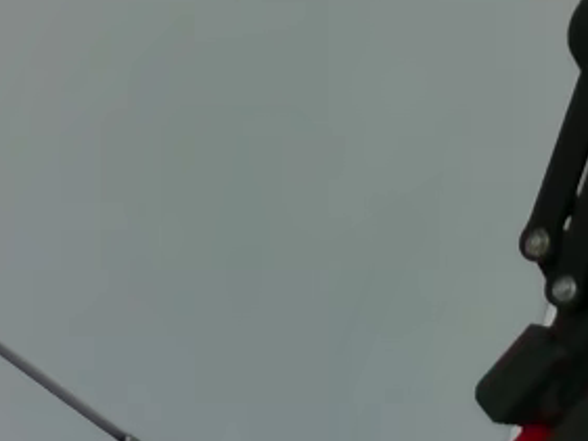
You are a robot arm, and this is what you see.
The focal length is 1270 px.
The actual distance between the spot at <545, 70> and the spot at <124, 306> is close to 24.9cm.
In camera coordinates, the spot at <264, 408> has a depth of 44.5cm.
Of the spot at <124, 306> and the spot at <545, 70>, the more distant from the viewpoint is the spot at <545, 70>.
